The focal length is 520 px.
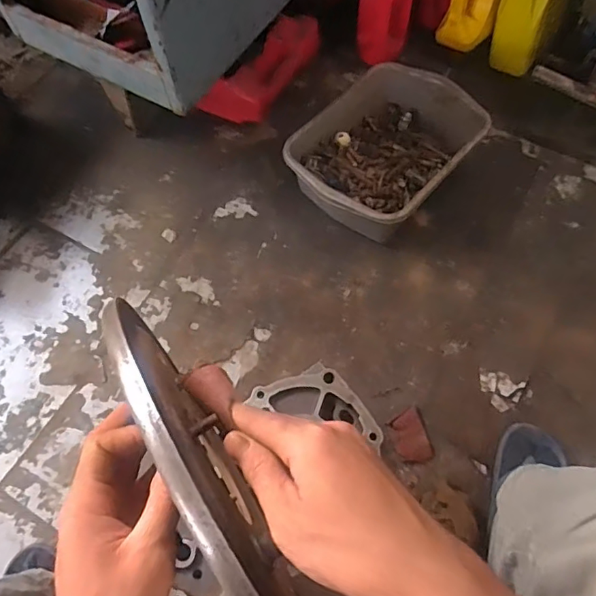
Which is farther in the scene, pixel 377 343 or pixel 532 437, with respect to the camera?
pixel 377 343

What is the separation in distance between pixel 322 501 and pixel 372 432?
0.33 metres

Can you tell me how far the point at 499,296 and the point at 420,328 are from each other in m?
0.15

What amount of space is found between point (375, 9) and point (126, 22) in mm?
481

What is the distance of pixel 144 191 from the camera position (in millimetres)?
1029

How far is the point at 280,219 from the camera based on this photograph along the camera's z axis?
1.00 m

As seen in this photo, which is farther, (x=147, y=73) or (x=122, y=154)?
(x=122, y=154)

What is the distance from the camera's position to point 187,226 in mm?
990

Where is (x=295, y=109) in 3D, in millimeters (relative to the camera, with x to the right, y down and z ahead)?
(-5, -401, 1102)

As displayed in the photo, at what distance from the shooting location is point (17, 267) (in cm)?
97.0

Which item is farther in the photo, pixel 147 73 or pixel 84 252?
pixel 84 252

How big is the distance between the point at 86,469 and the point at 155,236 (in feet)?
2.45

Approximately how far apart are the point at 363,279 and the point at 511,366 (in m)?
0.29

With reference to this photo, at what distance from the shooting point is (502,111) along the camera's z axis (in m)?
1.18

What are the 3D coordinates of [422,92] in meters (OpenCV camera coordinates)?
(0.243, -0.399, 1.005)

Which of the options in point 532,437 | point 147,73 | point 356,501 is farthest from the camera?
point 147,73

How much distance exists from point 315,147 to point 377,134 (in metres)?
0.14

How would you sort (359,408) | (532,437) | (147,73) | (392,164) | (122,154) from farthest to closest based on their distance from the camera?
(122,154) → (392,164) → (147,73) → (532,437) → (359,408)

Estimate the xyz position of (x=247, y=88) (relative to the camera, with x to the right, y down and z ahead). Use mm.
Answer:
(-97, -407, 1002)

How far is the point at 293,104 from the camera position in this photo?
1.11 m

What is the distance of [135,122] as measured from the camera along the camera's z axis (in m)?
1.06

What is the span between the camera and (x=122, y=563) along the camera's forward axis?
264 millimetres

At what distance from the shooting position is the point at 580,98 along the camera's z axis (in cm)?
94.4
